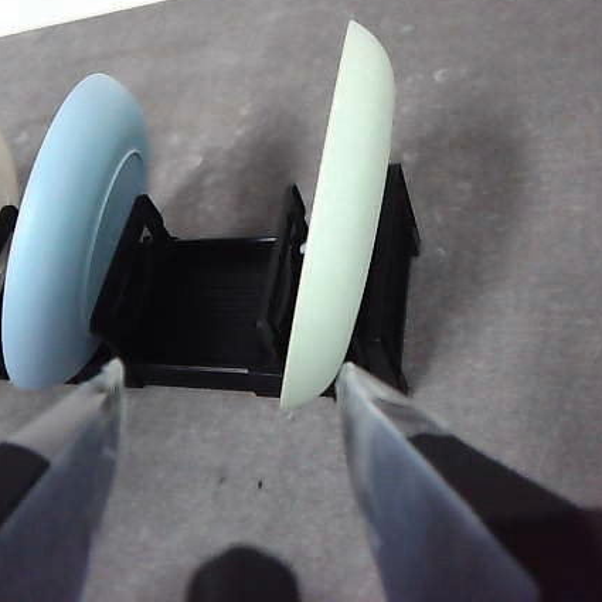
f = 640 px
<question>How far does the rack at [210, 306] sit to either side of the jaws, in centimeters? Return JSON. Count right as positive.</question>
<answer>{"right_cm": -1.6}</answer>
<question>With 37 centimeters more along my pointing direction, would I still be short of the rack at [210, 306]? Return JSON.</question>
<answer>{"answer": false}</answer>
